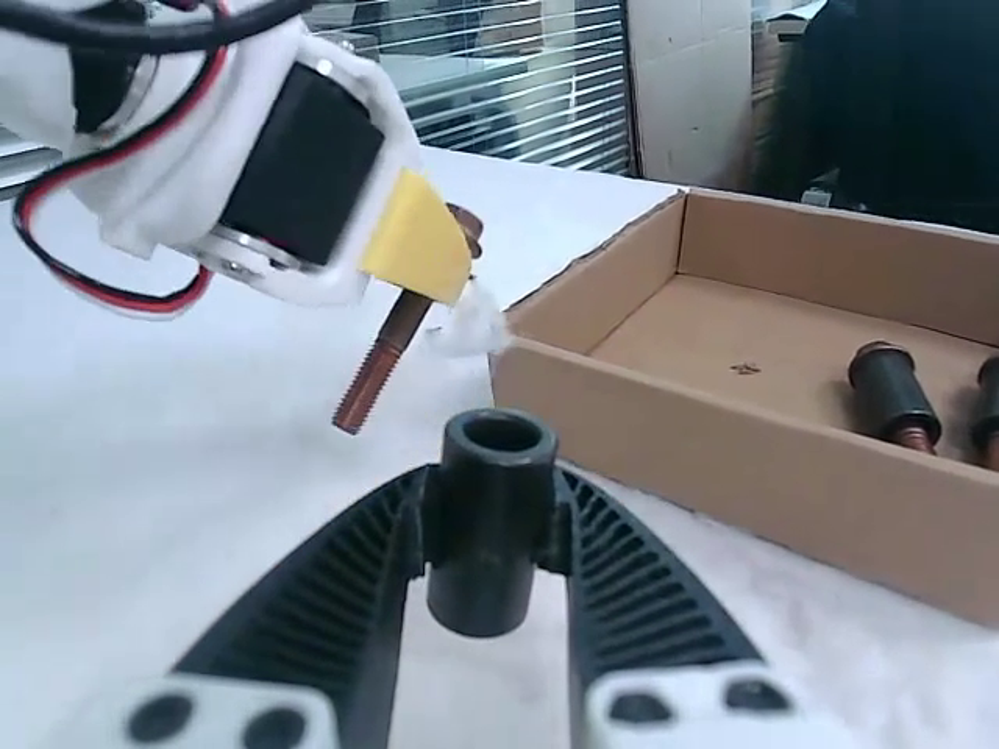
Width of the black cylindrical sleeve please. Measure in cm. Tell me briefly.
About 2.0 cm.
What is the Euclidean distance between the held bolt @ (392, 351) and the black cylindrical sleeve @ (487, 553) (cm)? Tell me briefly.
They're about 8.6 cm apart.
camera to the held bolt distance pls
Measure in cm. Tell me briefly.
Roughly 19.0 cm from the viewpoint.
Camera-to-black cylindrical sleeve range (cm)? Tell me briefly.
The camera is 11.7 cm from the black cylindrical sleeve.
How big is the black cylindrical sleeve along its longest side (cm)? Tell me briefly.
Estimated 4.0 cm.
